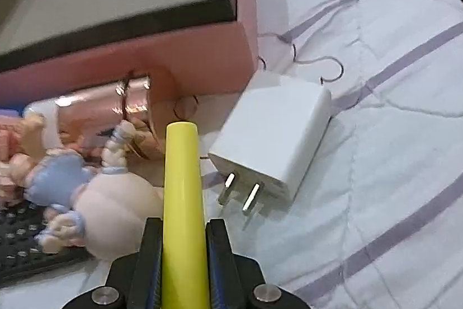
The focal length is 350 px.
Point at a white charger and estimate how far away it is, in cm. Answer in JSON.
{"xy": [273, 141], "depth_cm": 13.9}
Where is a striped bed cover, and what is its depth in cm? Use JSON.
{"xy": [385, 118], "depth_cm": 14.3}
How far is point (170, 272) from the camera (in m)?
0.096
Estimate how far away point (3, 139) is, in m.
0.169
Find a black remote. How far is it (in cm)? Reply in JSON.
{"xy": [5, 253], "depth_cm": 16.7}
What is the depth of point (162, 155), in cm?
16.4
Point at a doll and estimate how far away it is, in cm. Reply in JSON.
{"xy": [78, 186], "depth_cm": 14.8}
